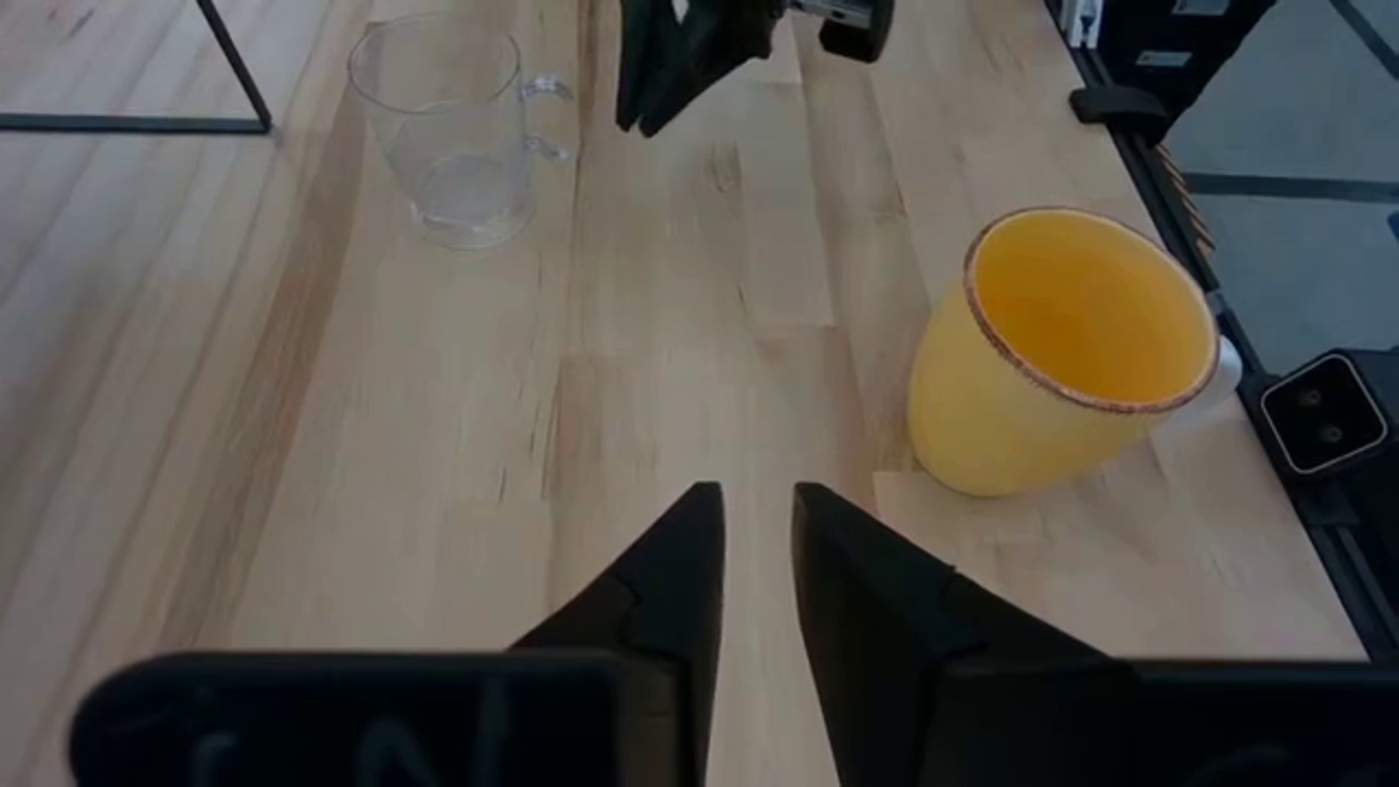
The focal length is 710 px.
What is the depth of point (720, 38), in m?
0.327
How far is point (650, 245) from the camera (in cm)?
37.5
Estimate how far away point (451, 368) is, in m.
0.327
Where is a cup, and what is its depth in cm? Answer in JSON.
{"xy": [1076, 348], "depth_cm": 29.0}
